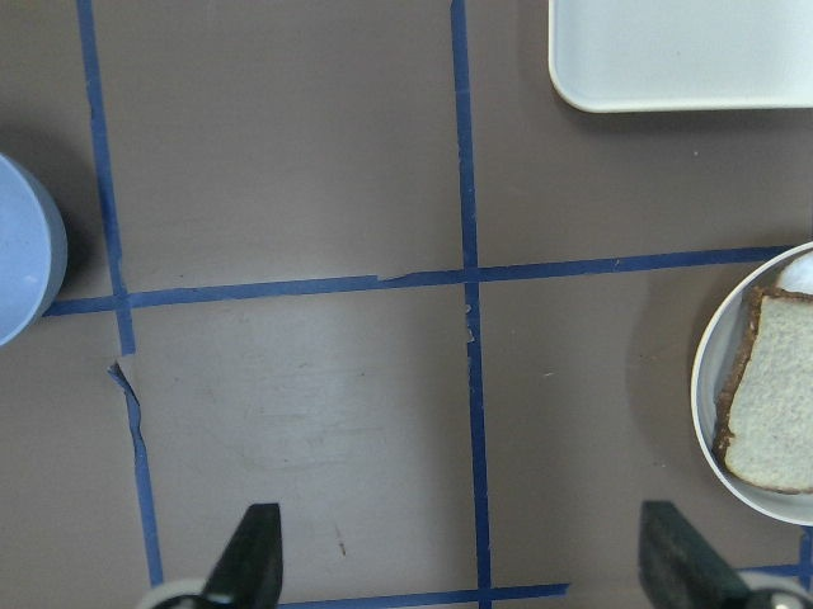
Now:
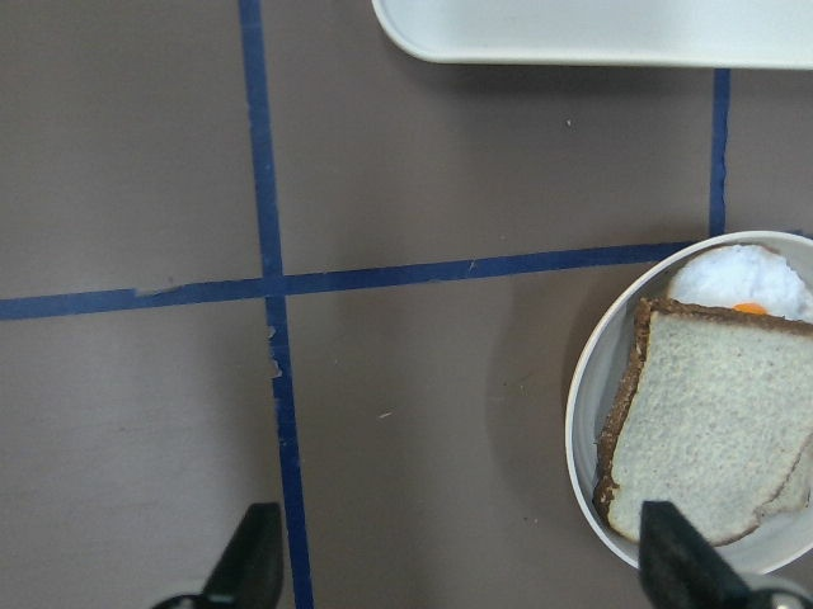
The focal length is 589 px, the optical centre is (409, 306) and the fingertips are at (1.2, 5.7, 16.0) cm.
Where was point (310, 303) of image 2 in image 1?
[496, 288]
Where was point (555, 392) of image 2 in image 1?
[682, 362]
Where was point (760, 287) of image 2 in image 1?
out of view
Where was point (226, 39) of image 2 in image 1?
[445, 101]
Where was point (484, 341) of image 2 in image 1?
[626, 321]
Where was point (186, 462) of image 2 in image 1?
[403, 401]
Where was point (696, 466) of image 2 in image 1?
[799, 422]
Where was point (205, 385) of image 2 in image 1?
[419, 345]
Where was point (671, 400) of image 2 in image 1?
[778, 367]
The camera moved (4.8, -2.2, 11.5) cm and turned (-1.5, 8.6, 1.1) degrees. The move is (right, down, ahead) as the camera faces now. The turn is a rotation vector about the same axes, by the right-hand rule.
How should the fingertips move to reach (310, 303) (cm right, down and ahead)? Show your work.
In image 1: (496, 288)
Lens distortion: small
Corrected for the turn = (496, 288) rotated by (1.5, -8.6, -1.1) degrees = (407, 272)
Shift in x = 407 − 310 = 97 px
Pixels from centre = 407 − 409 = -2 px
Depth = (focal length × move right − pixels from centre × move ahead) / shift = (589 × 4.8 − (-2) × 11.5) / 97 = (2827.2 − (-23)) / 97 = 2850.2 / 97 = 29.4 cm
Right of the camera = (x − centre x) × depth / focal length = (310 − 409) × 29.4 / 589 = -4.9 cm
Down from the camera = (y − centre y) × depth / focal length = (303 − 306) × 29.4 / 589 = -0.1 cm
From the fingertips = (right, down, depth) − fingertips = (-4.9, -0.1, 29.4) − (1.2, 5.7, 16.0) = (-6.1, -5.8, 13.4) cm
Between the fingers? no
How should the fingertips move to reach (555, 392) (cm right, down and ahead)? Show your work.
In image 1: (682, 362)
Lens distortion: small
Corrected for the turn = (682, 362) rotated by (1.5, -8.6, -1.1) degrees = (581, 340)
Shift in y = 340 − 392 = -52 px
Pixels from centre = 340 − 306 = 34 px
Depth = (focal length × move down − pixels from centre × move ahead) / shift = (589 × (-2.2) − 34 × 11.5) / (-52) = (-1295.8 − 391) / (-52) = -1686.8 / (-52) = 32.4 cm
Right of the camera = (x − centre x) × depth / focal length = (555 − 409) × 32.4 / 589 = 8.0 cm
Down from the camera = (y − centre y) × depth / focal length = (392 − 306) × 32.4 / 589 = 4.7 cm
From the fingertips = (right, down, depth) − fingertips = (8.0, 4.7, 32.4) − (1.2, 5.7, 16.0) = (6.8, -1.0, 16.4) cm
Between the fingers? no
